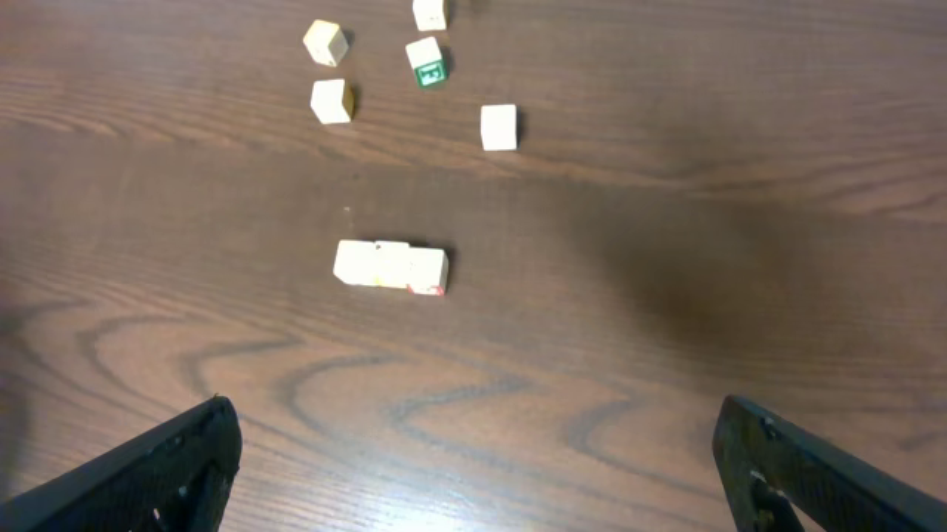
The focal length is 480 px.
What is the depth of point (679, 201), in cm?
40.8
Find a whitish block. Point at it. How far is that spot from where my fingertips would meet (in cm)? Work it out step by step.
Where the fingertips would meet: at (468, 440), depth ≈ 9.5 cm
Whitish block: at (327, 45), depth ≈ 48.4 cm
Forward = object depth - fingertip depth = 48.4 - 9.5 = 38.9 cm
Right of the fingertips ≈ -14.3 cm
Down from the fingertips ≈ -25.7 cm
Distance = sqrt(forward^2 + right^2 + down^2) = sqrt(38.9^2 + (-14.3)^2 + (-25.7)^2) = 48.8 cm
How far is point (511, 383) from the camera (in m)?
0.375
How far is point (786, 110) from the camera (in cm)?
42.5
